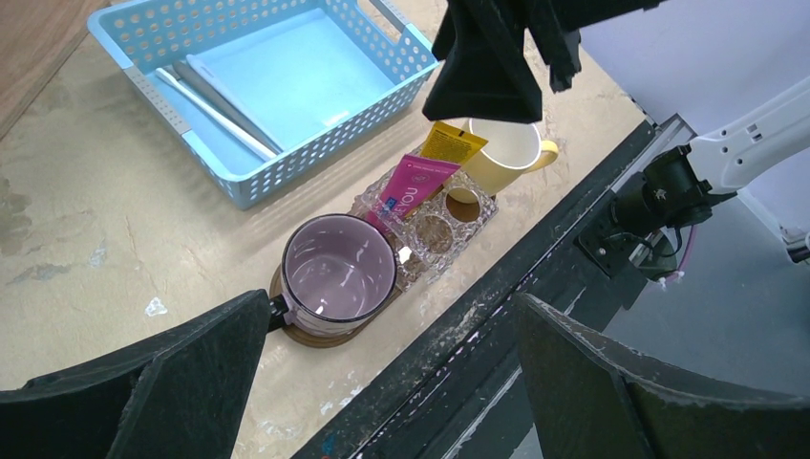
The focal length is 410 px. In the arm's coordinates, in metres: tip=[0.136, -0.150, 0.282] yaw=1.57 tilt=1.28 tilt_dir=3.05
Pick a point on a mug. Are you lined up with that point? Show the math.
Mug: at (516, 153)
Spot straight below the gripper: (312, 374)
Offset right in the picture: about 0.171 m
Offset up in the picture: about 0.209 m
Picture right, in the arm's axes = (cos(yaw), sin(yaw)) = (cos(1.57), sin(1.57)) = (0.001, 1.000)
Picture up, in the arm's axes = (-sin(yaw), cos(yaw)) = (-1.000, 0.001)
Move = offset right * picture right + offset up * picture up = 0.171 * (0.001, 1.000) + 0.209 * (-1.000, 0.001) = (-0.209, 0.171) m
Target = tip + move = (0.136, -0.150) + (-0.209, 0.171) = (-0.073, 0.021) m
Length of the move = sqrt((-0.209)^2 + 0.171^2) = 0.270 m
Lined up (within 0.02 m)? 0.270 >= 0.02, so no
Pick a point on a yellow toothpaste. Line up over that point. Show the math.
Yellow toothpaste: at (451, 143)
Spot straight below the gripper: (312, 374)
Offset right in the picture: about 0.077 m
Offset up in the picture: about 0.164 m
Picture right, in the arm's axes = (cos(yaw), sin(yaw)) = (cos(1.57), sin(1.57)) = (0.001, 1.000)
Picture up, in the arm's axes = (-sin(yaw), cos(yaw)) = (-1.000, 0.001)
Move = offset right * picture right + offset up * picture up = 0.077 * (0.001, 1.000) + 0.164 * (-1.000, 0.001) = (-0.164, 0.077) m
Target = tip + move = (0.136, -0.150) + (-0.164, 0.077) = (-0.028, -0.073) m
Length of the move = sqrt((-0.164)^2 + 0.077^2) = 0.181 m
Already lined up (within 0.02 m)? 0.181 >= 0.02, so no
